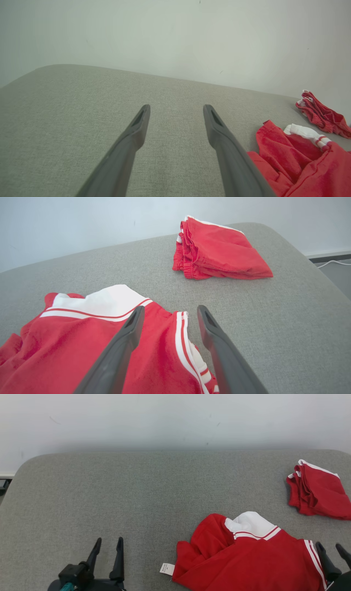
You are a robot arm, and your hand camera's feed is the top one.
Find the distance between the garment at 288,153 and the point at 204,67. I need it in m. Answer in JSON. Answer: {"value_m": 0.446}
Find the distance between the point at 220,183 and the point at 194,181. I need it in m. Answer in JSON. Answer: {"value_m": 0.037}
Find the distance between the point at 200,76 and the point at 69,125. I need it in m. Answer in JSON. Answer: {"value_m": 0.514}
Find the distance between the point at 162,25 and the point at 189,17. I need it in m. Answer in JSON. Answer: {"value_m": 0.104}
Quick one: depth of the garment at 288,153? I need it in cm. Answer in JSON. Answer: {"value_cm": 20.8}
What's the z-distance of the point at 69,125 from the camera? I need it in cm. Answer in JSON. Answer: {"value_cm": 20.6}
